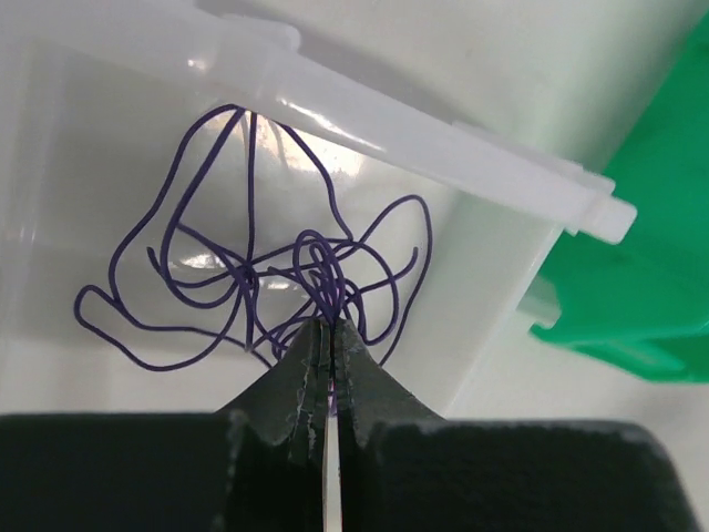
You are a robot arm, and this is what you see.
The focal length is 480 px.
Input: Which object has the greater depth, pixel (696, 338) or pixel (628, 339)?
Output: It would be pixel (696, 338).
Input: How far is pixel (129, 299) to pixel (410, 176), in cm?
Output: The distance is about 11.2 centimeters.
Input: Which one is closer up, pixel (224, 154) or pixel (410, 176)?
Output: Pixel (224, 154), I think.
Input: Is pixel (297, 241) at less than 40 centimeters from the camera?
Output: Yes
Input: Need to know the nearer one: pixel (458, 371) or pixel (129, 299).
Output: Pixel (129, 299) is the nearer one.
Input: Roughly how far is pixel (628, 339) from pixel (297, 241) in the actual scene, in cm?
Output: It comes to 13.6 centimeters.
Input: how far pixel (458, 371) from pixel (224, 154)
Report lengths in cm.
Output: My estimate is 14.9 centimeters.
